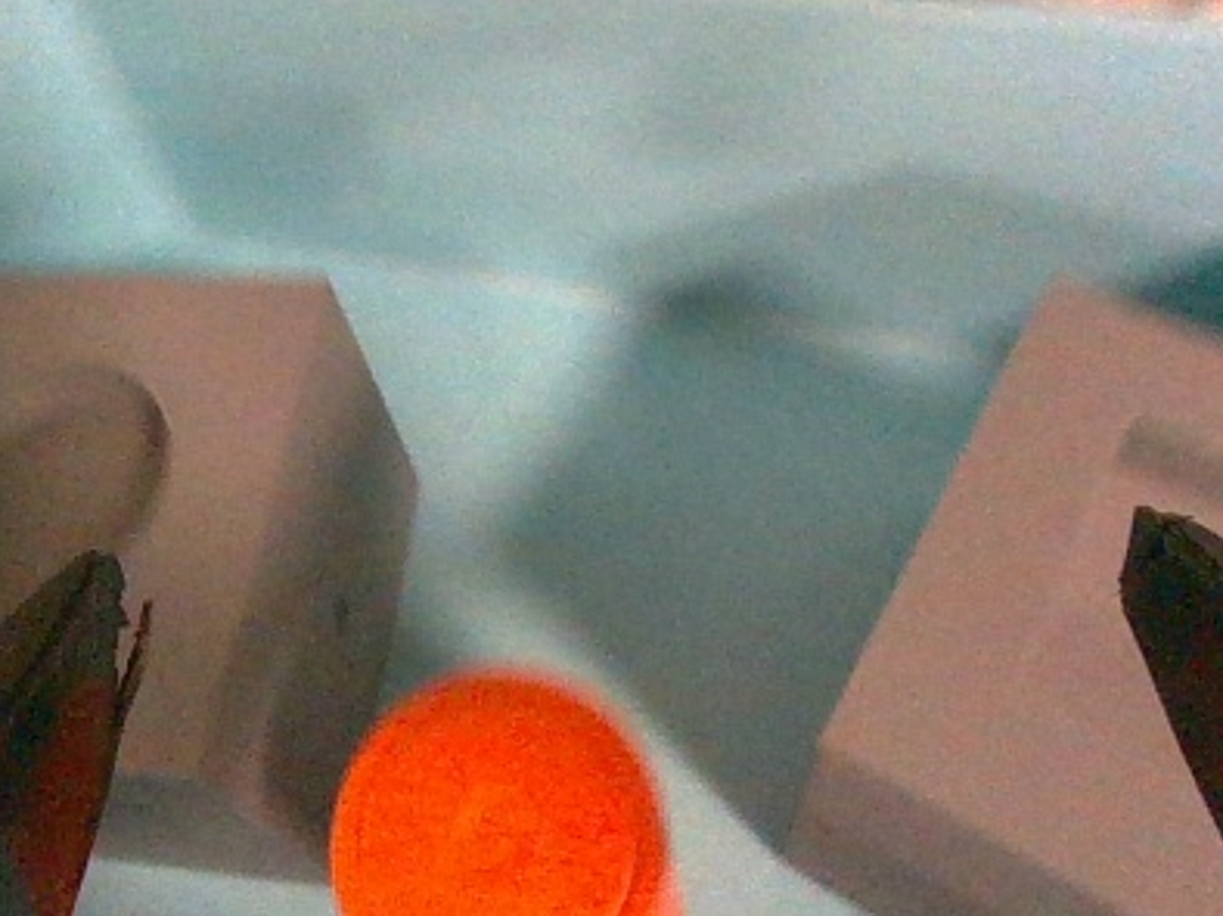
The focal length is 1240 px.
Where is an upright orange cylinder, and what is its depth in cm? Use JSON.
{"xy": [504, 846], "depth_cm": 15.9}
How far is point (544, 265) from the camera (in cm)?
31.8
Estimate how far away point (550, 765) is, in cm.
16.3
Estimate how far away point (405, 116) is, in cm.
28.8
